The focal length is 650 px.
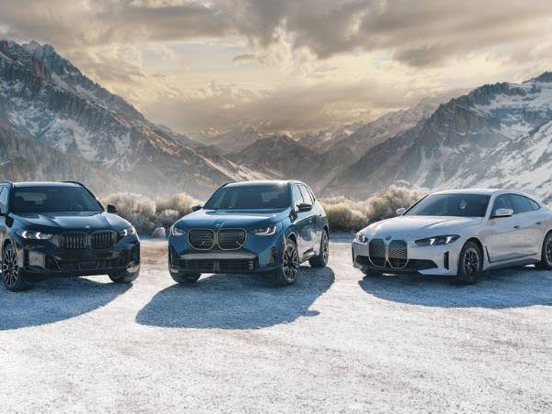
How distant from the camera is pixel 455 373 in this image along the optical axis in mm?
5693

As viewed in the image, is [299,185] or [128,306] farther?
[299,185]

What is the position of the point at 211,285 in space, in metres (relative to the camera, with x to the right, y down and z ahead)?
(-1.10, 1.33, 10.92)

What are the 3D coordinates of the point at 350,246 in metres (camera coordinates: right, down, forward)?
(2.06, 1.13, 18.56)

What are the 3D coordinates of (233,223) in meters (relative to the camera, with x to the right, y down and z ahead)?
(-0.68, 0.27, 10.31)

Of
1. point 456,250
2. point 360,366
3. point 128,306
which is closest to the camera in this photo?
point 360,366

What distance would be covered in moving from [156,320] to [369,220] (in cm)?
1805

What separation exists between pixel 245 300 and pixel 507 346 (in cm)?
383

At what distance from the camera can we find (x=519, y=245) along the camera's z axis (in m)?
11.9

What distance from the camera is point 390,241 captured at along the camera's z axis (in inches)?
431

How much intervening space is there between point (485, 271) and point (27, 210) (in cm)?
849

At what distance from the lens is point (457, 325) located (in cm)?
773

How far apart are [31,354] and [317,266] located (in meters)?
7.69

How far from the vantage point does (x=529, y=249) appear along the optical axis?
12.1 meters

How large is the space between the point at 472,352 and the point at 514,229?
5876 millimetres

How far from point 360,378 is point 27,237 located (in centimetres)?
647

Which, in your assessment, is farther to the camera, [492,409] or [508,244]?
[508,244]

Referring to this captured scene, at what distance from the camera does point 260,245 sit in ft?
33.4

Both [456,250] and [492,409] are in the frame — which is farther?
[456,250]

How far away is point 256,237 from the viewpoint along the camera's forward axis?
10.2 m

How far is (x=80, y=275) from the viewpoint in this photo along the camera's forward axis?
9.99 meters

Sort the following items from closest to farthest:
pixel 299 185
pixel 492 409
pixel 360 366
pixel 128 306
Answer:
pixel 492 409
pixel 360 366
pixel 128 306
pixel 299 185

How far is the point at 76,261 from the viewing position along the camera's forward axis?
9.95 metres
